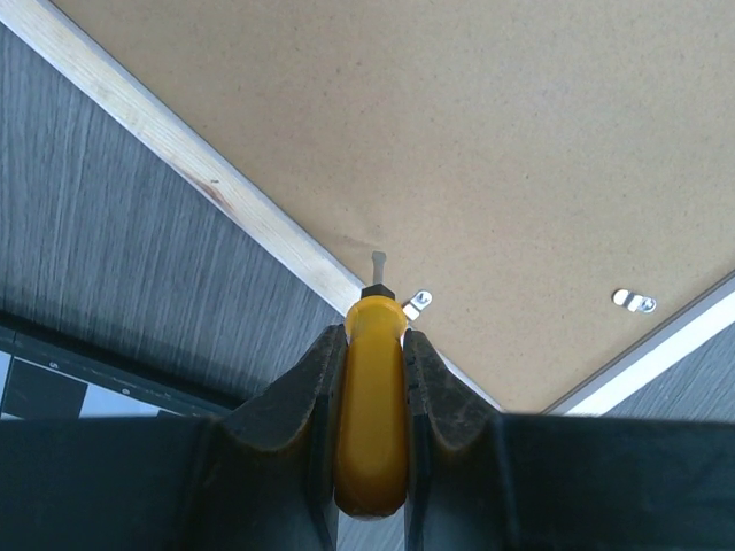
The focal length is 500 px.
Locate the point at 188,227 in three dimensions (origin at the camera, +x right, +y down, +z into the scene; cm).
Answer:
(-8.3, -2.2, 23.3)

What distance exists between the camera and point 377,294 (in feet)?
0.48

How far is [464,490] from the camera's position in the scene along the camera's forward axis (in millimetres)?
31

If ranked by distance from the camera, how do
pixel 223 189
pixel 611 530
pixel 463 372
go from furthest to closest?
pixel 463 372 → pixel 223 189 → pixel 611 530

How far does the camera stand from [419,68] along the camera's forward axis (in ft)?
0.65

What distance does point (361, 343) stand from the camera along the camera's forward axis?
0.398ft

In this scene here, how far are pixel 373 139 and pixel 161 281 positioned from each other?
0.12 metres

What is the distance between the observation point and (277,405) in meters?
0.09

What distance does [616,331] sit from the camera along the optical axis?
0.24 meters

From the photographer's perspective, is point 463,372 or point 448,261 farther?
point 463,372

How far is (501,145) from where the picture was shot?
0.684 ft

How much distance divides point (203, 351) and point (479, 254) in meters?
0.15

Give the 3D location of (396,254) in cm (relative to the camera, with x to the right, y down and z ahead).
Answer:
(1.4, -1.0, 22.9)

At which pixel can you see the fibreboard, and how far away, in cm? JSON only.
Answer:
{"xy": [536, 138], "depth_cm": 20.7}

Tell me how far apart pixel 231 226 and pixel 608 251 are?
0.18m

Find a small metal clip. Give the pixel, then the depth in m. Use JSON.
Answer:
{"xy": [418, 303], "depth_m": 0.238}

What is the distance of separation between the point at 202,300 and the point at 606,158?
7.82 inches

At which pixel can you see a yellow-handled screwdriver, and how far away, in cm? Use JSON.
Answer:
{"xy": [373, 392], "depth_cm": 9.3}

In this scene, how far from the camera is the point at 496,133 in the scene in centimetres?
20.7
